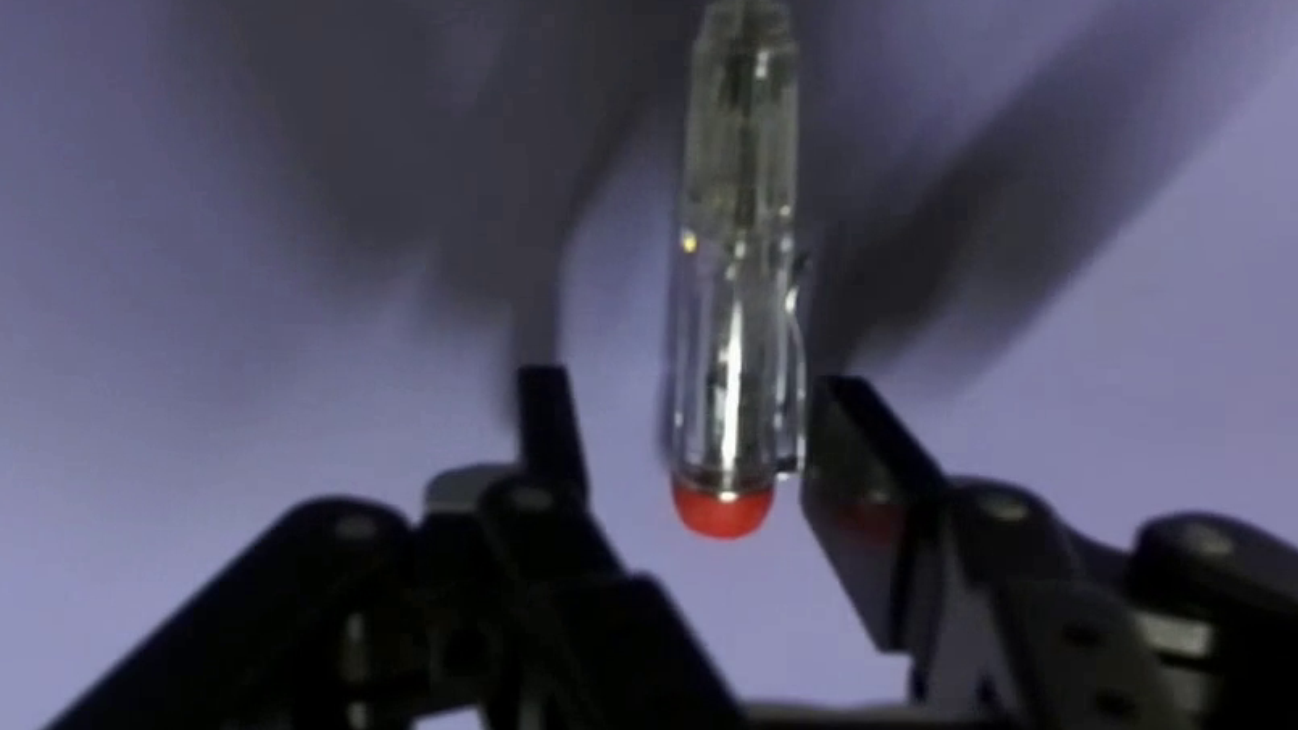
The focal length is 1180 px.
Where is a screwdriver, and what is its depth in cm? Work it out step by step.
Position in the image: (739, 356)
Edge pixels: (686, 135), (797, 135)
Size in pixels = 797 - 686 = 111 px
True size ≈ 1.5 cm
Distance from the camera = focal length × true size / size in pixels = 1180 × 1.5 / 111 = 15.9 cm
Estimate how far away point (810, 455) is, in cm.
17.1
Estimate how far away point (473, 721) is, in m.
0.212
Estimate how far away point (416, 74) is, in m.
0.161
